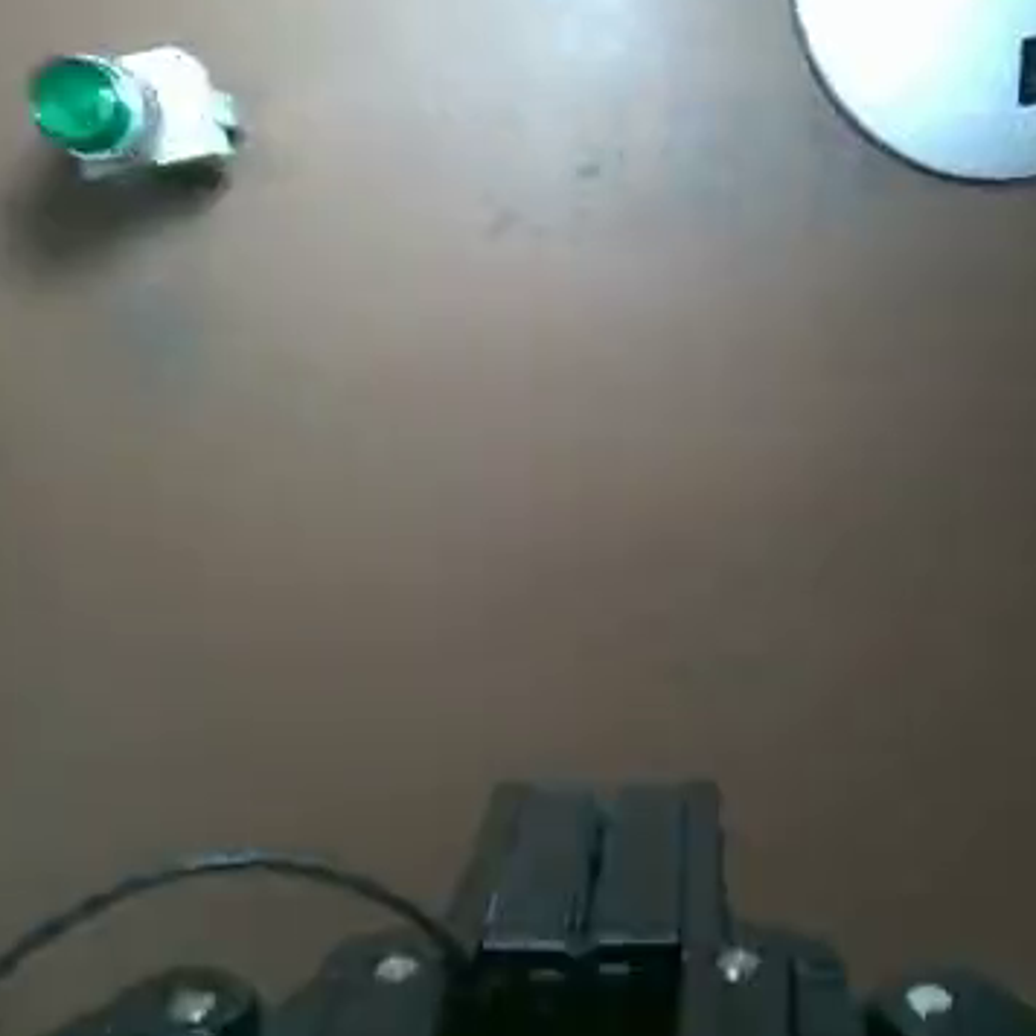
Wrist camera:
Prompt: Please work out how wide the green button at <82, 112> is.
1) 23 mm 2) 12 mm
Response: 1

